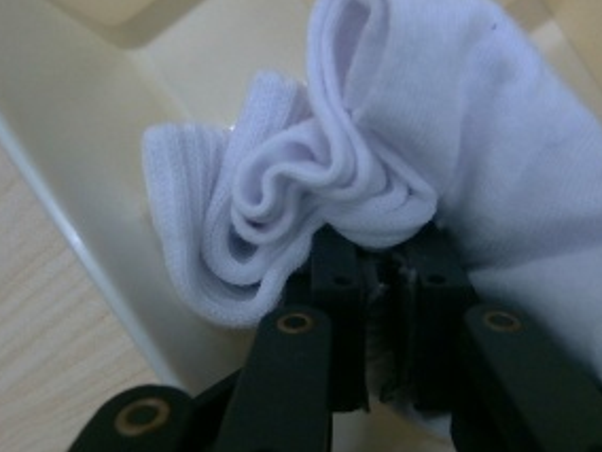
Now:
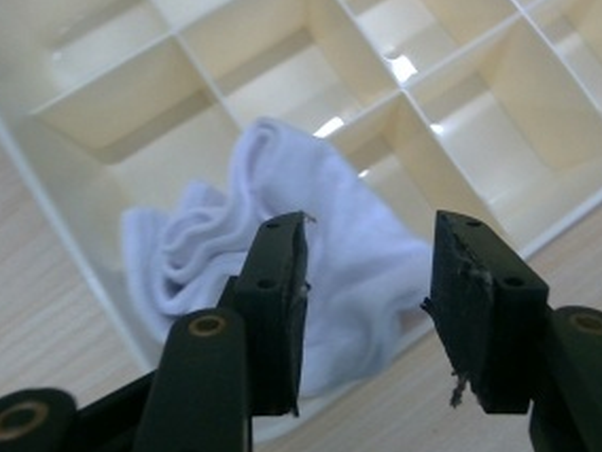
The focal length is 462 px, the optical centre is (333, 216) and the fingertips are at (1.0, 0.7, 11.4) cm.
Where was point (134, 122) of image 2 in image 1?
out of view
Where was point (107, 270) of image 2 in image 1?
[125, 224]
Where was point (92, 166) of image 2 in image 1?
[105, 53]
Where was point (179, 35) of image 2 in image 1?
out of view
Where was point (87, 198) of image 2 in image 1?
[103, 107]
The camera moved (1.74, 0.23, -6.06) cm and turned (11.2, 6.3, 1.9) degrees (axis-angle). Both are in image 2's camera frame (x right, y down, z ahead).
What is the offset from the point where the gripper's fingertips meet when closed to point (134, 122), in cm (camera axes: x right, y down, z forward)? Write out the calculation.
Same point in image 1: out of view, so can't triangulate
Estimated depth ≈ 20.0 cm
Right of the camera = (x − centre x) × depth / focal length = (134 − 333) × 20.0 / 462 = -8.6 cm
Down from the camera = (y − centre y) × depth / focal length = (122 − 216) × 20.0 / 462 = -4.1 cm
From the fingertips = (right, down, depth) − fingertips = (-8.6, -4.1, 20.0) − (1.0, 0.7, 11.4) = (-9.6, -4.8, 8.6) cm
Would the fingertips close on that exact spot? no
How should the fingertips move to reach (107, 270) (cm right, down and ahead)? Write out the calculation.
Same point in image 1: (125, 224)
Lens distortion: small
Without the rotation = (125, 224) rotated by (-11.2, -6.3, -1.9) degrees = (56, 328)
Parallax in y = 328 − 270 = 58 px
Pixels from centre = 328 − 216 = 112 px
Depth = (focal length × move down − pixels from centre × move ahead) / parallax = (462 × 0.23 − 112 × (-6.06)) / 58 = (106.26 − (-678.72)) / 58 = 784.98 / 58 = 13.5 cm
Right of the camera = (x − centre x) × depth / focal length = (107 − 333) × 13.5 / 462 = -6.6 cm
Down from the camera = (y − centre y) × depth / focal length = (270 − 216) × 13.5 / 462 = 1.6 cm
From the fingertips = (right, down, depth) − fingertips = (-6.6, 1.6, 13.5) − (1.0, 0.7, 11.4) = (-7.6, 0.9, 2.1) cm
Would the fingertips close on that exact spot? no
